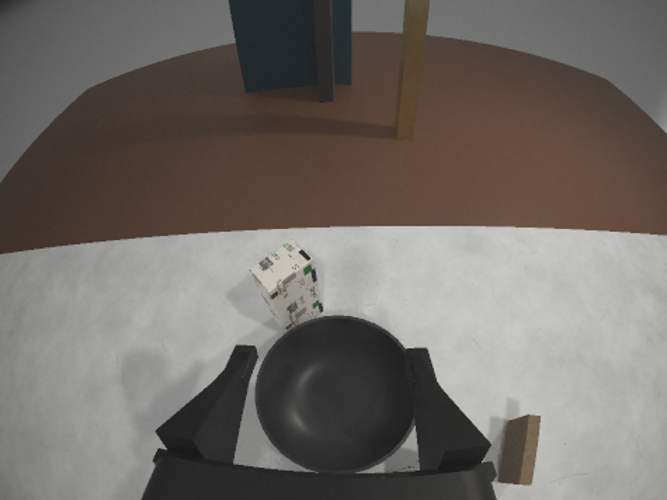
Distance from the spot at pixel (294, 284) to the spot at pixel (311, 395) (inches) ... 4.2 inches
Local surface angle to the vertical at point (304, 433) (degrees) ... 50 degrees
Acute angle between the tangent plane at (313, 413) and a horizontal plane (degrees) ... 2 degrees
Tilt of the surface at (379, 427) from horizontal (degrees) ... 40 degrees
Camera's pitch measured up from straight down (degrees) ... 37 degrees
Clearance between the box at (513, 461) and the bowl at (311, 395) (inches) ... 3.8 inches
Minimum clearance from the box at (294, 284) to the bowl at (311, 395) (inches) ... 0.5 inches
